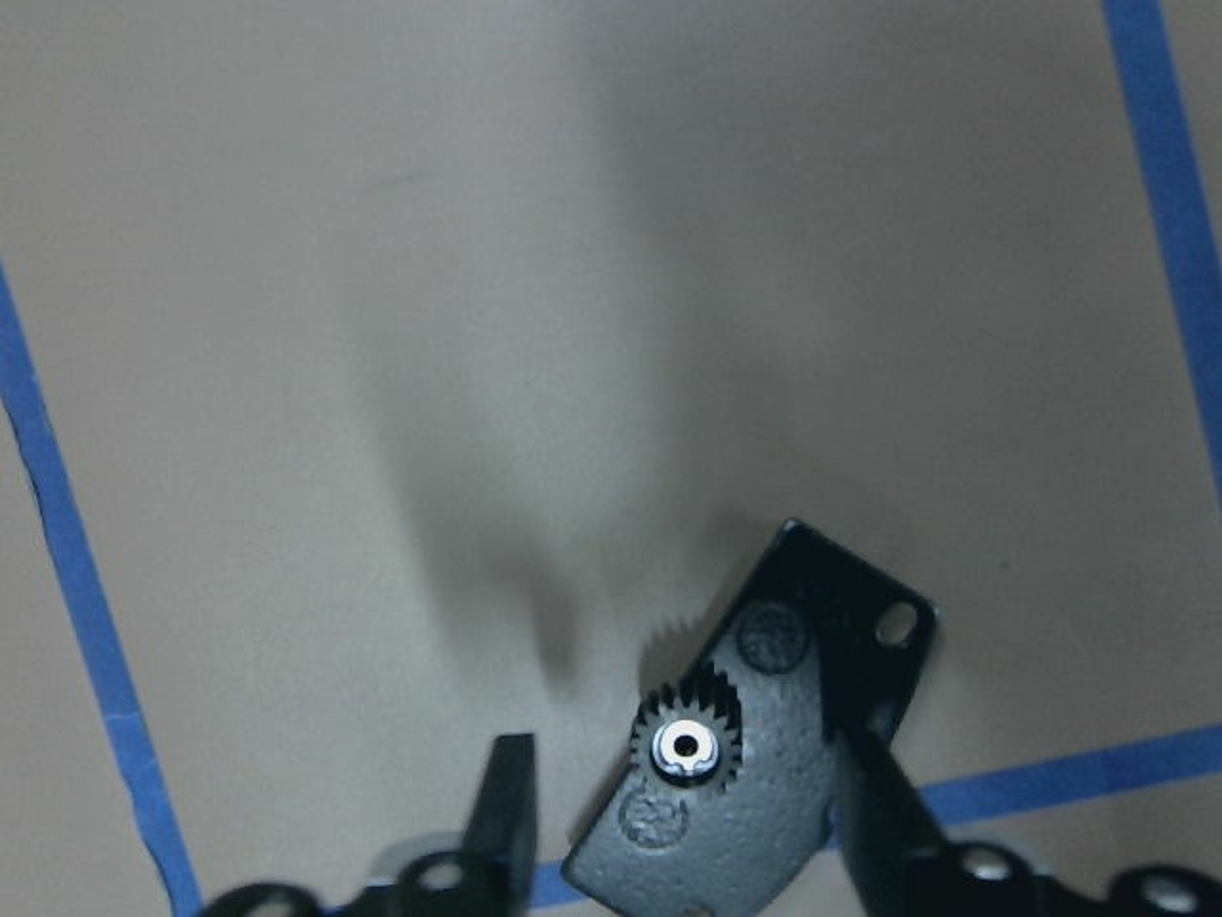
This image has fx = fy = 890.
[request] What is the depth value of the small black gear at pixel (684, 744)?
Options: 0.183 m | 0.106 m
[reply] 0.183 m
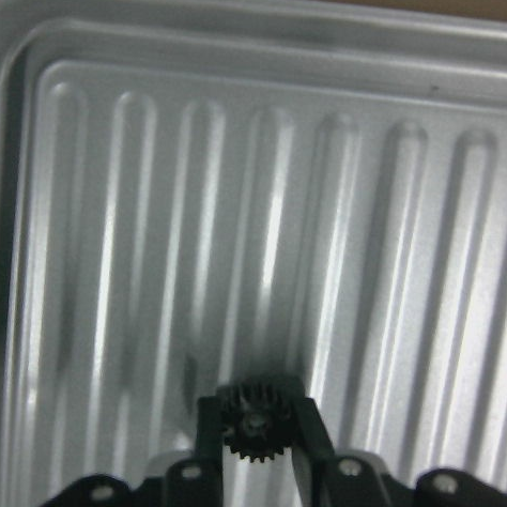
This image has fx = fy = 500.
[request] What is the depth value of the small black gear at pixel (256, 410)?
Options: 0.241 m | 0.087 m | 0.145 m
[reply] 0.145 m
